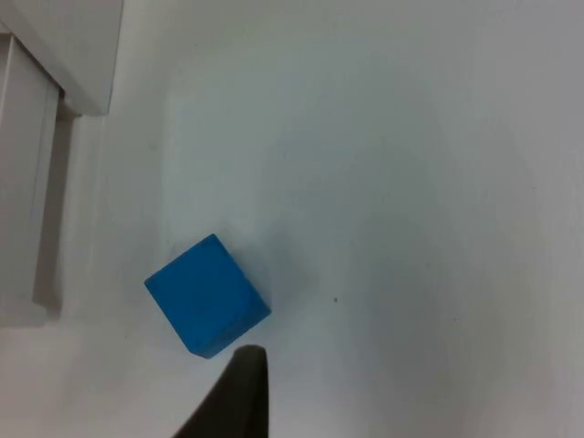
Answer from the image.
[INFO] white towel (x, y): white towel not found
